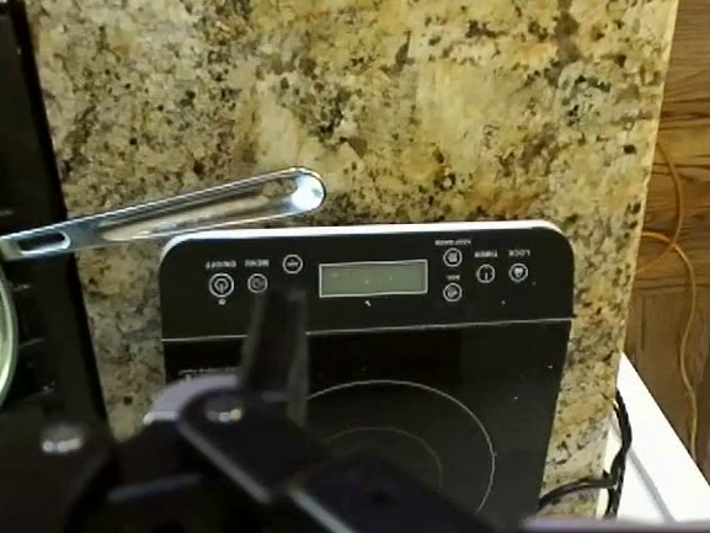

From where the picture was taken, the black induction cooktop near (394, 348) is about 65.1 centimeters away.
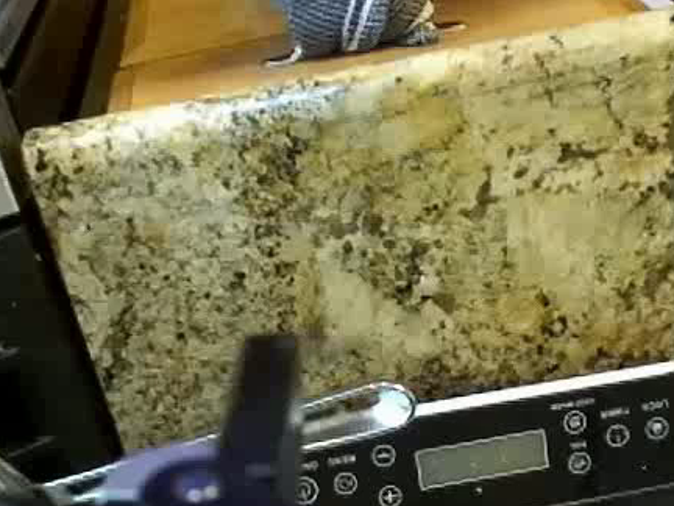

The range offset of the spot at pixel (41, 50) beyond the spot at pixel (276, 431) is 58.9 centimeters.
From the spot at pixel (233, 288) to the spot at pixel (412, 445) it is 13.7 centimeters.
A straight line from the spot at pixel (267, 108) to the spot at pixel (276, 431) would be 48.5 centimeters long.
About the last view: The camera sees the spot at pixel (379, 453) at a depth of 65.3 centimeters.
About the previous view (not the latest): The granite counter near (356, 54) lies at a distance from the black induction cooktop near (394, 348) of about 20.9 centimeters.
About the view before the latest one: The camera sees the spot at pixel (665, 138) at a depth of 174.5 centimeters.
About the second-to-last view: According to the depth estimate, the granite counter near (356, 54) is 59.9 centimeters from the camera.
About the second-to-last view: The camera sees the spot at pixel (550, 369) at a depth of 68.0 centimeters.
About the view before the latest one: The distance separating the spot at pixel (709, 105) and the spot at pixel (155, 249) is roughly 139.2 centimeters.
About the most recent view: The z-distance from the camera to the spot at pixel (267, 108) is 60.4 centimeters.
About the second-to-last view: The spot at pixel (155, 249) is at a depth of 64.0 centimeters.
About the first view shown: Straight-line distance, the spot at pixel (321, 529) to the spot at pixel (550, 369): 61.3 centimeters.
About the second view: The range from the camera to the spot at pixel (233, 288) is 64.3 centimeters.
